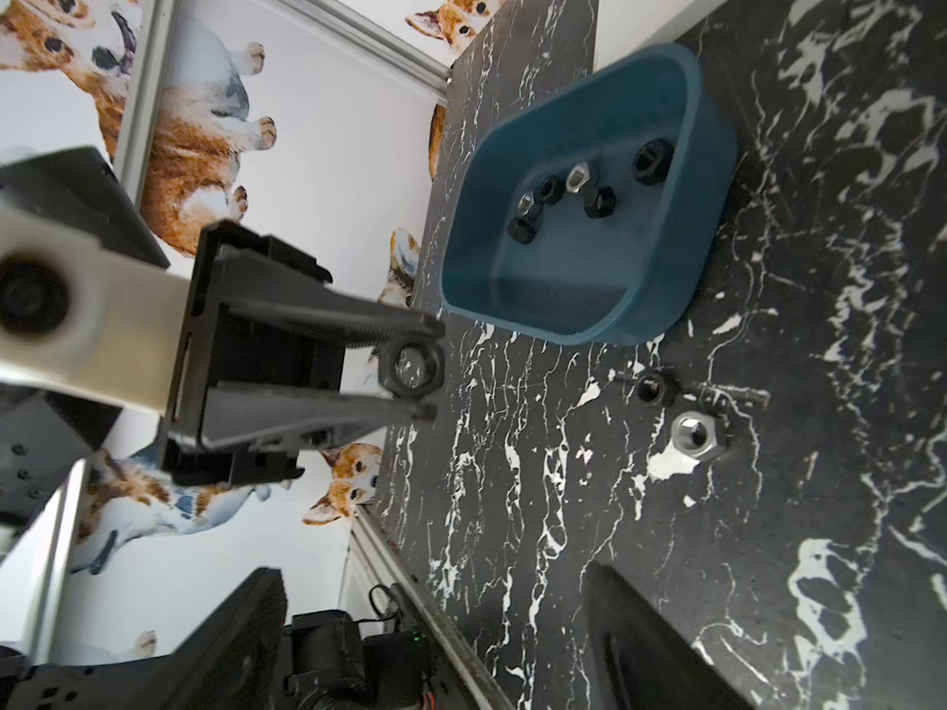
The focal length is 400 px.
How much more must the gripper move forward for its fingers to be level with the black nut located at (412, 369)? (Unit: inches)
2.6 inches

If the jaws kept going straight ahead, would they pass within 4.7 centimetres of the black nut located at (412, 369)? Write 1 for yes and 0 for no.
1

